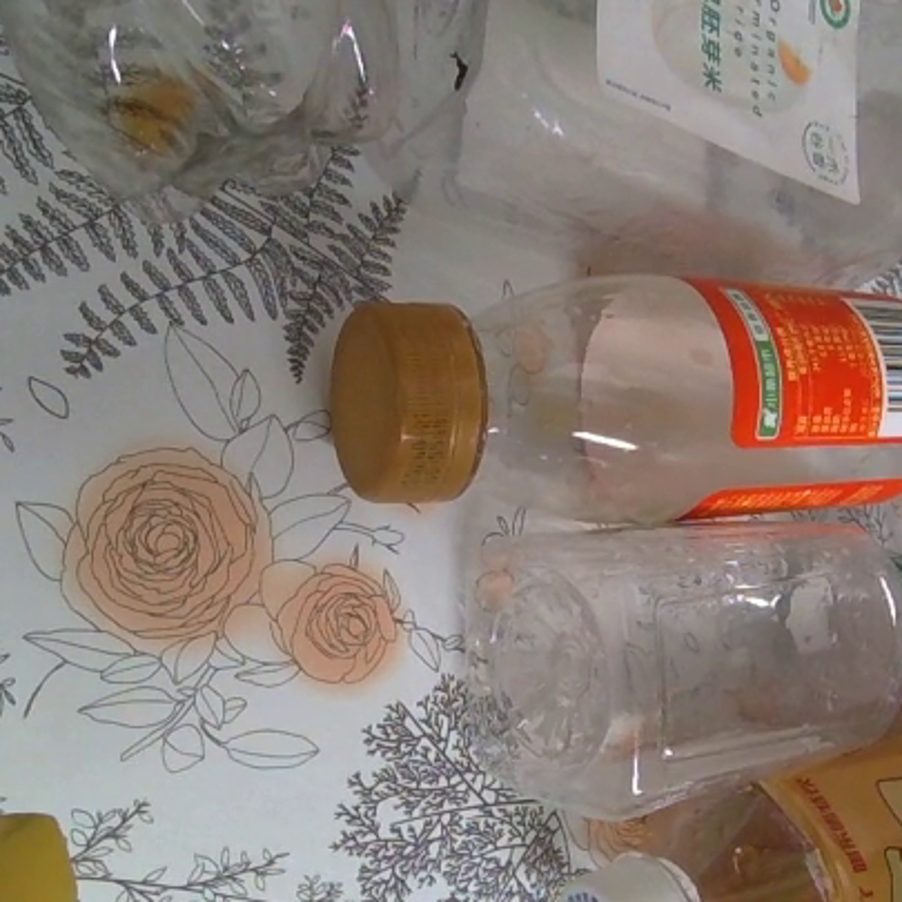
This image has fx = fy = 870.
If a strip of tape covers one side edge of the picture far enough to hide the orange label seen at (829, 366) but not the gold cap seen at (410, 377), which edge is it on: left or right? Right.
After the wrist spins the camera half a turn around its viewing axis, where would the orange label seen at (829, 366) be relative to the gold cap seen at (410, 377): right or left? Left.
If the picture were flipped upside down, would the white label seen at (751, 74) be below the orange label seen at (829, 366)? Yes.
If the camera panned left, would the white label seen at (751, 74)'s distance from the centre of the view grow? Yes.
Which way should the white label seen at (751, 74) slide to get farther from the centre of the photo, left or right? Right.
